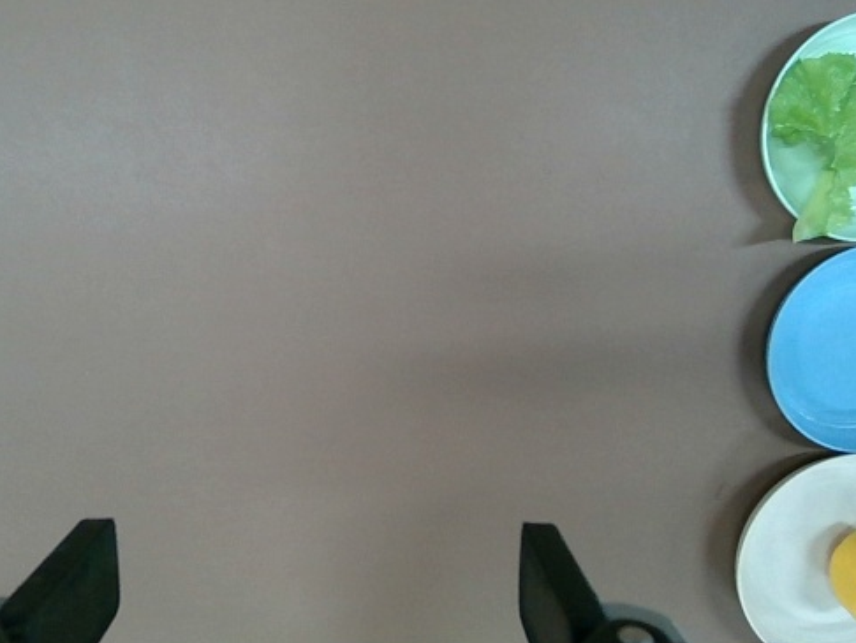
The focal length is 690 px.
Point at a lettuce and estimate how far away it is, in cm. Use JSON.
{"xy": [826, 110], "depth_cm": 59.3}
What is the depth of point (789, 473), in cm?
67.3
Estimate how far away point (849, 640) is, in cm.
69.3
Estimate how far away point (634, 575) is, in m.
0.684
